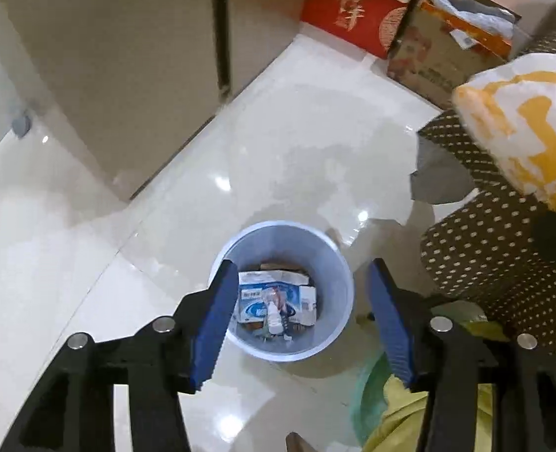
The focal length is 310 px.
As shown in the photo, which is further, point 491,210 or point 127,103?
point 127,103

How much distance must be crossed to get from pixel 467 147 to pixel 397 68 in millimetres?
882

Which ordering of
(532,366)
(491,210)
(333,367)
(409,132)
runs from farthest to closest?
(409,132), (333,367), (491,210), (532,366)

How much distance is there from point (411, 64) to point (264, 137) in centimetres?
62.9

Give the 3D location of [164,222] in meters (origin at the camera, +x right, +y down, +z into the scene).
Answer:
(-0.307, -0.004, 0.793)

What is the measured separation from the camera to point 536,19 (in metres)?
0.638

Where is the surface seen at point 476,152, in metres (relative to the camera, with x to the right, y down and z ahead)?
(0.233, -0.082, 0.297)

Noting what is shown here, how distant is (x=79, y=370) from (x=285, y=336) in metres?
0.652

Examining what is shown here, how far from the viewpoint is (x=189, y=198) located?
2.696 ft

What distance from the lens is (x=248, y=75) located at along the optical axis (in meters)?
0.924

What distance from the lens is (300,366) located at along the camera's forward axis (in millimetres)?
696

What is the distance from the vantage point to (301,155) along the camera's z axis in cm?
89.5

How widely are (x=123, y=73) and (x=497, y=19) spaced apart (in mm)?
1123

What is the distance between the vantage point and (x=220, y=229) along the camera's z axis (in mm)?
800

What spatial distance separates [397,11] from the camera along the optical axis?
0.845m

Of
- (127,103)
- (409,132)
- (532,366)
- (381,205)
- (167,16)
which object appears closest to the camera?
(532,366)

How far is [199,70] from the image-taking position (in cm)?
70.3

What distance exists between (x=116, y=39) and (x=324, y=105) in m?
0.721

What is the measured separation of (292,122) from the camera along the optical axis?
0.935 meters

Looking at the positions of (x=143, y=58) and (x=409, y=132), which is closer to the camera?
(x=143, y=58)

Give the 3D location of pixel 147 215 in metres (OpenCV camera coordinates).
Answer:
(-0.361, -0.023, 0.794)

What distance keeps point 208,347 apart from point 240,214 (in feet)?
2.429

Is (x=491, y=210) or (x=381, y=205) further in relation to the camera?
(x=381, y=205)
